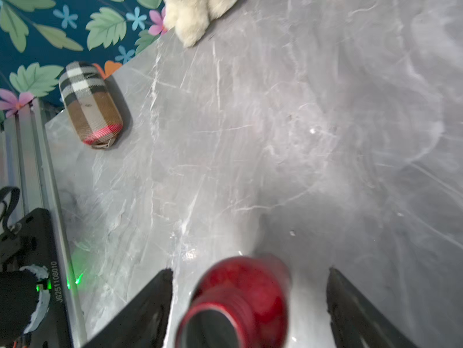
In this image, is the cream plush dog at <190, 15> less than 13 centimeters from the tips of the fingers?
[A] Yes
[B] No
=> [B]
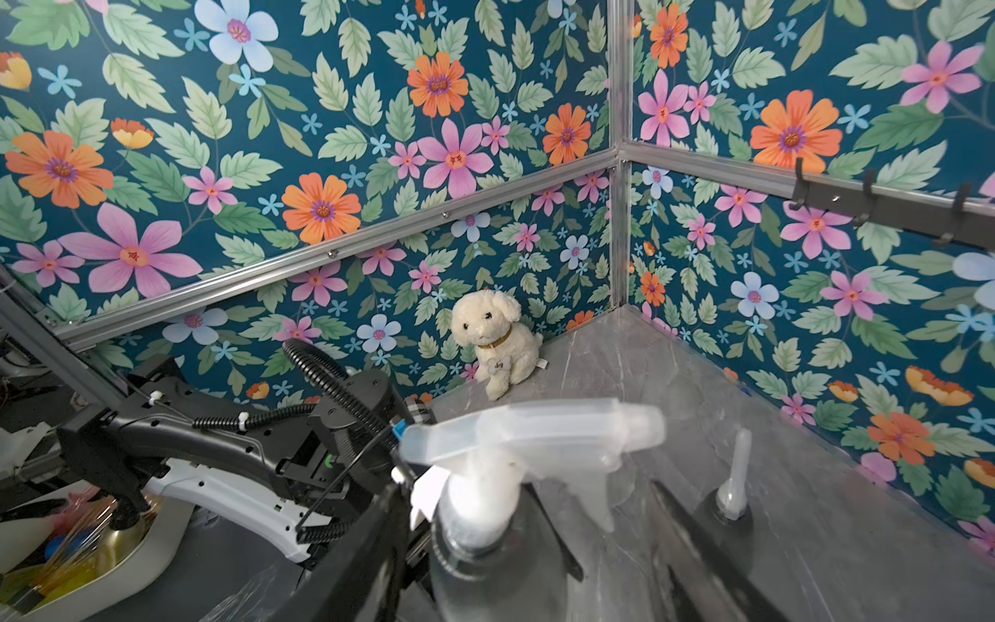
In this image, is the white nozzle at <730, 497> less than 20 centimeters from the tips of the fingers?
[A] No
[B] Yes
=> [A]
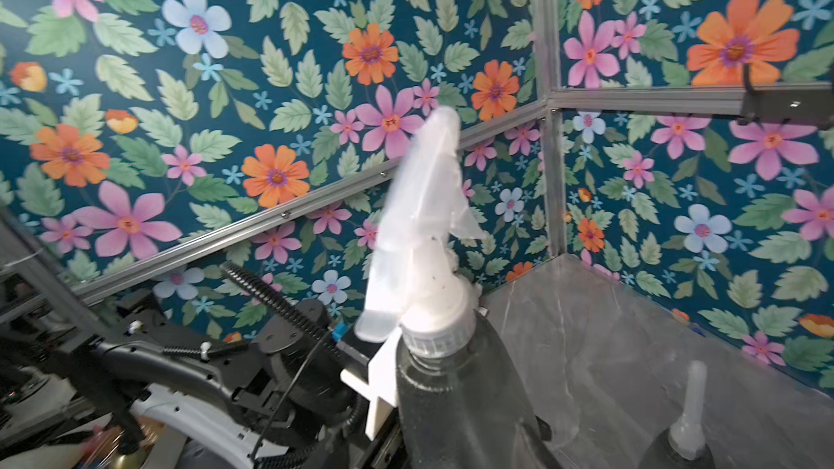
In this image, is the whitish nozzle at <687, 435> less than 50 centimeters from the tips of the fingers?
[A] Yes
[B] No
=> [A]
